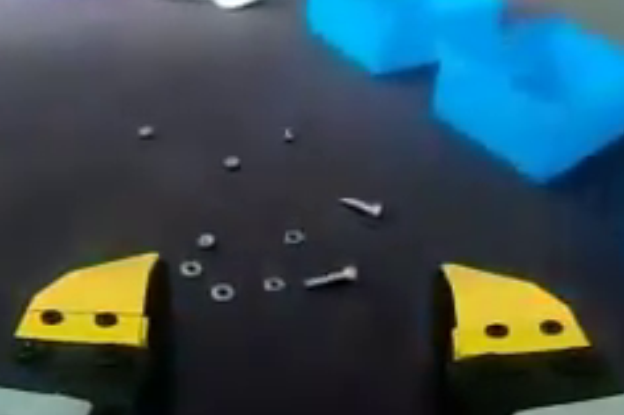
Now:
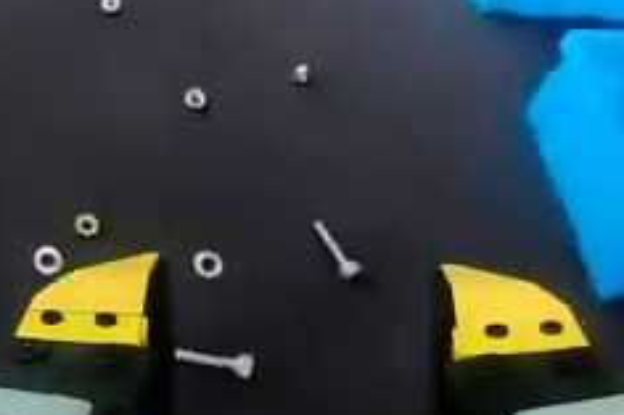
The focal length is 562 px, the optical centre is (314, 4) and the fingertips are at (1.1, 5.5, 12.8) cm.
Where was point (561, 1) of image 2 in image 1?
[429, 48]
